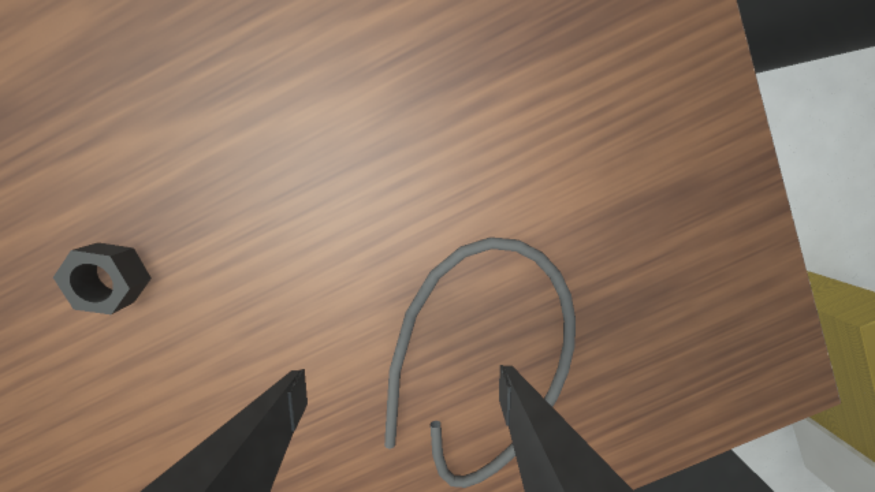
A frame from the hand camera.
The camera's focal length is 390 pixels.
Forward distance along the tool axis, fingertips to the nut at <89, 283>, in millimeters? The axial distance from the jaws to the nut at <89, 283> is 72 millimeters.
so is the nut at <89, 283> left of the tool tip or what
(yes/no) yes
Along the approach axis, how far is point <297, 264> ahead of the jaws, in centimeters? Along where the gripper points, the separation between its tips and point <297, 264> is 8.0 centimeters.
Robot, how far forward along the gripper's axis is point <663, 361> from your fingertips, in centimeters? Depth-wise, along the approach, point <663, 361> lies in front of the fingers by 8.2 centimeters.
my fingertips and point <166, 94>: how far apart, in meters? The distance from the fingertips to point <166, 94> is 0.182 meters.
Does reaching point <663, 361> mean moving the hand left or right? Relative to the end effector, point <663, 361> falls on the right.
